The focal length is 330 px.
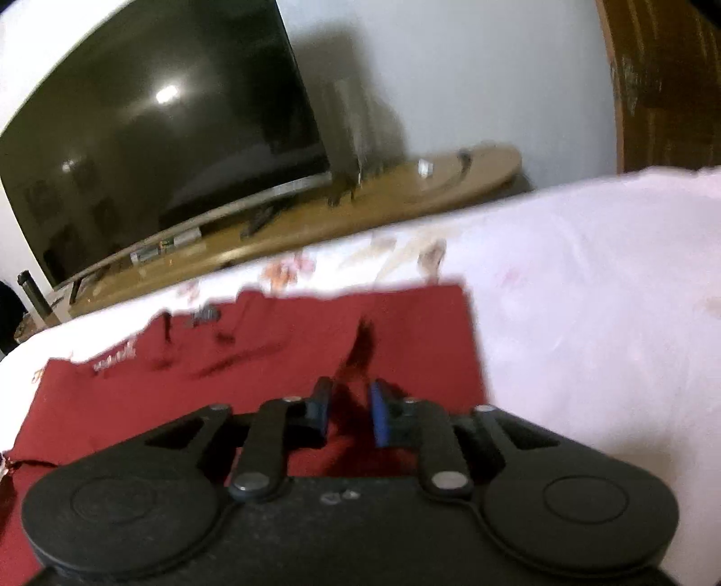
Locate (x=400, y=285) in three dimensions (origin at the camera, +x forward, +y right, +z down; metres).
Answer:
(0.264, 0.038, -0.023)

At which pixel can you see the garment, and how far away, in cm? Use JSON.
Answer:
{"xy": [280, 356], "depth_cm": 21.4}

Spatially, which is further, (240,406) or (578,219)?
(578,219)

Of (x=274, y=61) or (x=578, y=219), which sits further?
(x=274, y=61)

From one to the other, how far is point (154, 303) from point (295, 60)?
59.5 centimetres

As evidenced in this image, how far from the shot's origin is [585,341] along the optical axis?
0.166 m

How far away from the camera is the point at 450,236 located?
0.305 meters

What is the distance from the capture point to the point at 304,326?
241 mm

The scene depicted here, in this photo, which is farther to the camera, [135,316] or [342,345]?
[135,316]

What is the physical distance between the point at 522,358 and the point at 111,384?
13.16 inches

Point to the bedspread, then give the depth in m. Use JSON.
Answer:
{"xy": [586, 289], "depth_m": 0.198}

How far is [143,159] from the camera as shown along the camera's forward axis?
0.698 m

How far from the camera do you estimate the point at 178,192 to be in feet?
2.504

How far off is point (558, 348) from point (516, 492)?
149mm

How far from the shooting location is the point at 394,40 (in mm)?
736

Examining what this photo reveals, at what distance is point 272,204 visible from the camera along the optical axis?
0.813 meters

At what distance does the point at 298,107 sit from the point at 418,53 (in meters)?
0.447

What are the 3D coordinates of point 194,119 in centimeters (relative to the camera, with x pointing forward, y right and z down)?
(64.9, -38.1, -47.0)

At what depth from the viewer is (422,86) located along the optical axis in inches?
32.44
